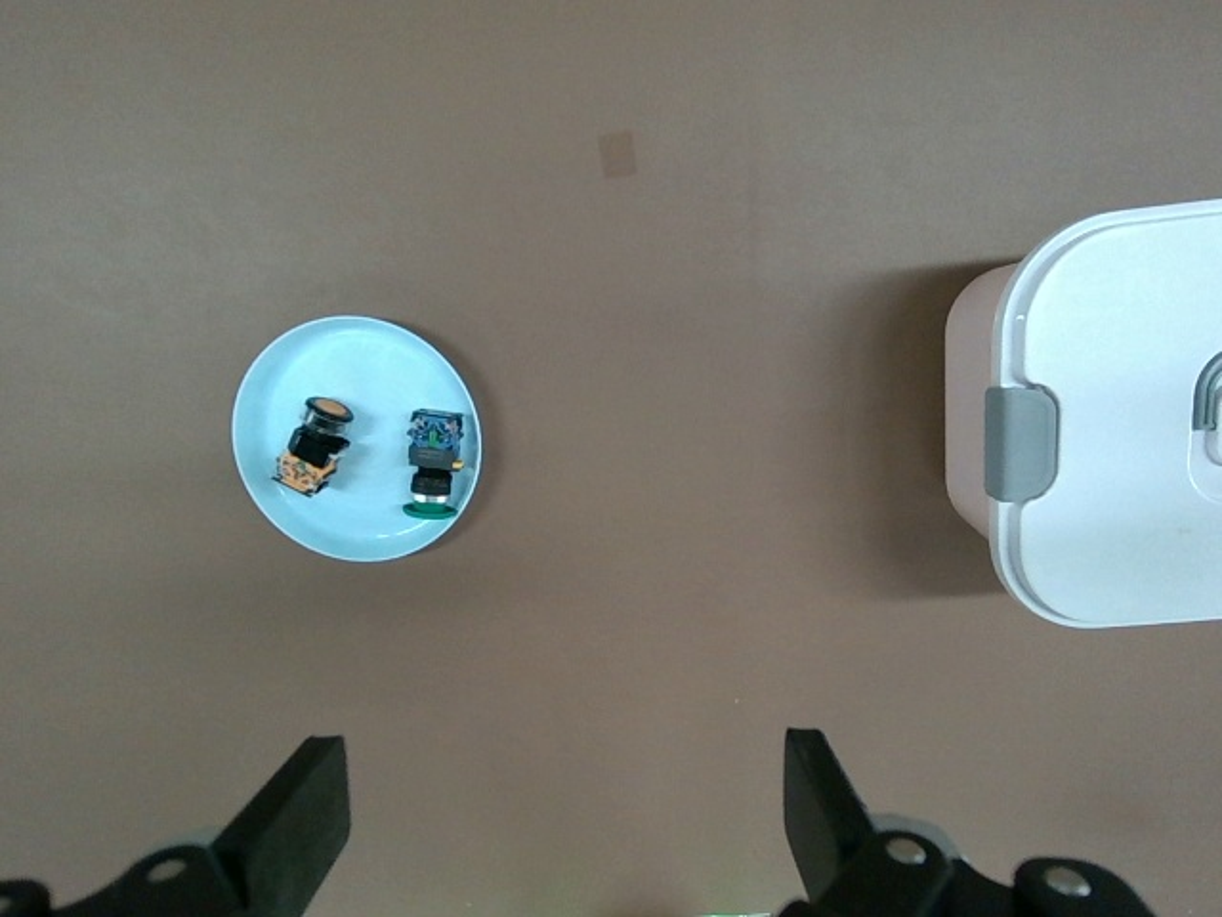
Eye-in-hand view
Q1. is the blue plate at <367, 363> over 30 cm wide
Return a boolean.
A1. False

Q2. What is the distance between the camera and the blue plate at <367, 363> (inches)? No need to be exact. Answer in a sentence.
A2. The blue plate at <367, 363> sits 22 in from the camera.

